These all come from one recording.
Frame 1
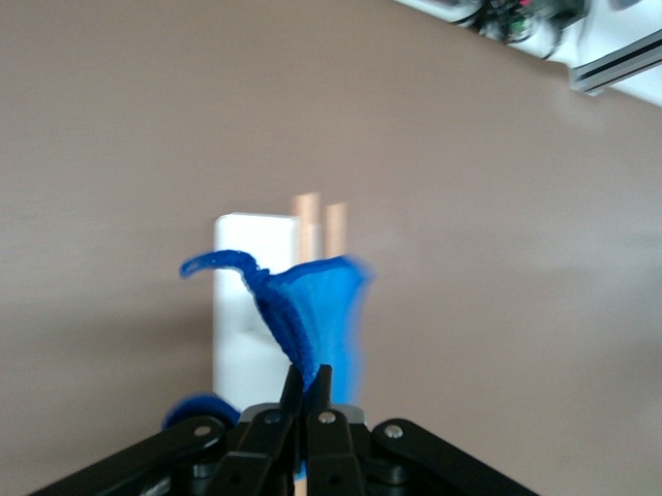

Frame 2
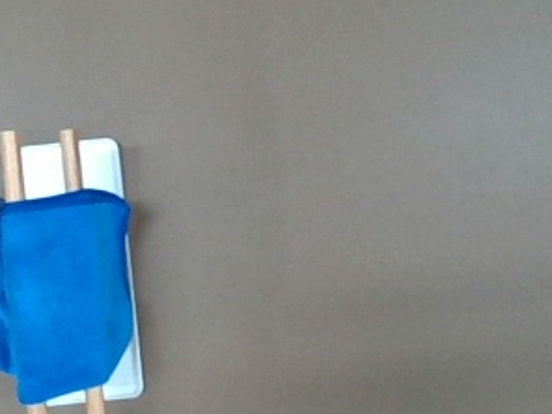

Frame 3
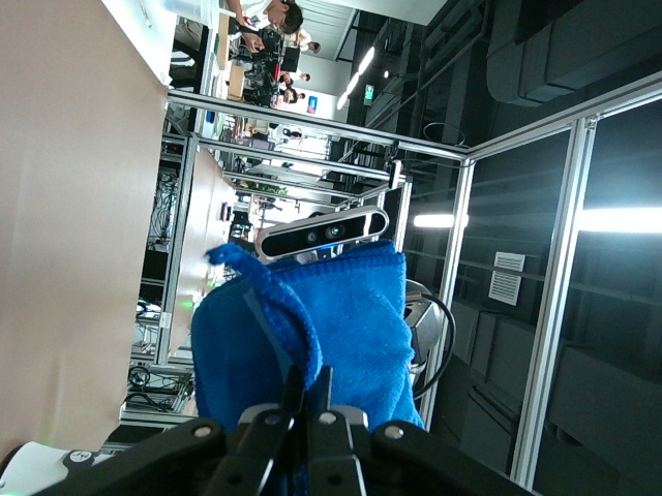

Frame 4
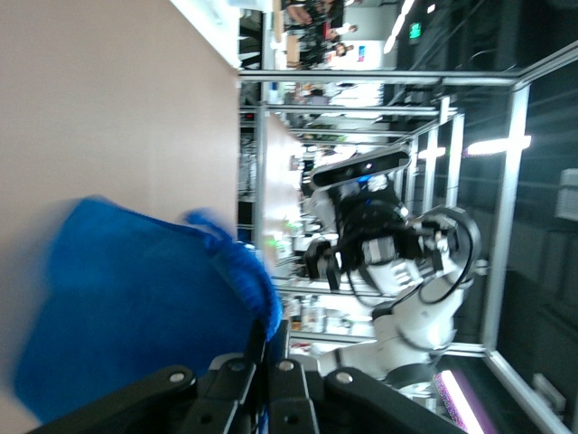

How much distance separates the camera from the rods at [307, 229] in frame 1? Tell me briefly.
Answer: Roughly 44.2 centimeters.
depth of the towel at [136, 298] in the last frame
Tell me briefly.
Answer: 19.4 centimeters, roughly.
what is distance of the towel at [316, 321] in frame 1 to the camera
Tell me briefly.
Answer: 16.2 centimeters, roughly.
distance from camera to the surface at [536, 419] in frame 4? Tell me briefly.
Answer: Maybe 103.9 centimeters.
